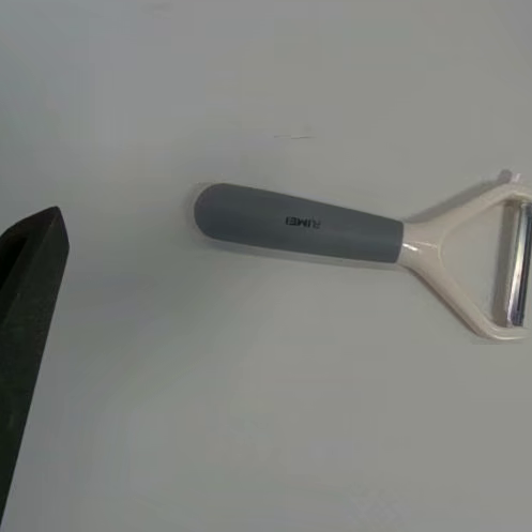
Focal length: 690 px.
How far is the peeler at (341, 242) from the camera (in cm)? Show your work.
Actual size ≈ 14.0 cm
Edges: (199, 228), (529, 261)
Size in pixels = √((529 - 199)² + (261 - 228)²) = 332 px
Depth = focal length × actual size / size in pixels = 690 × 14.0 / 332 = 29.1 cm
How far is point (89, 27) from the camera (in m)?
0.318
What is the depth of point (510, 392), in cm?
28.5
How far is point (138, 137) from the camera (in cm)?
30.8
